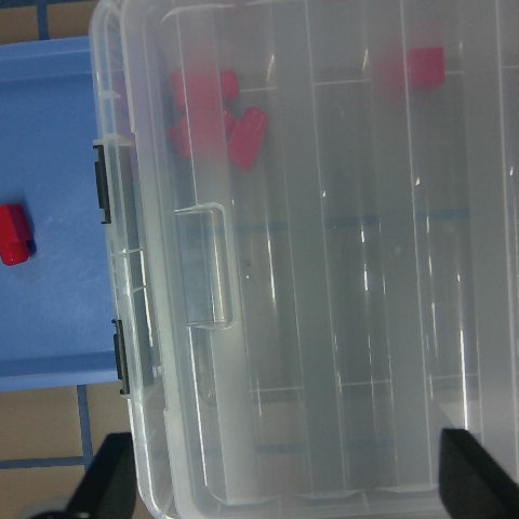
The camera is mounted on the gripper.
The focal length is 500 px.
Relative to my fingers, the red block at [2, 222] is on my left.
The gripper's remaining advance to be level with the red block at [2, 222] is 32.4cm.
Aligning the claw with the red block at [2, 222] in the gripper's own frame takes 24.6cm left and 5.9cm up.
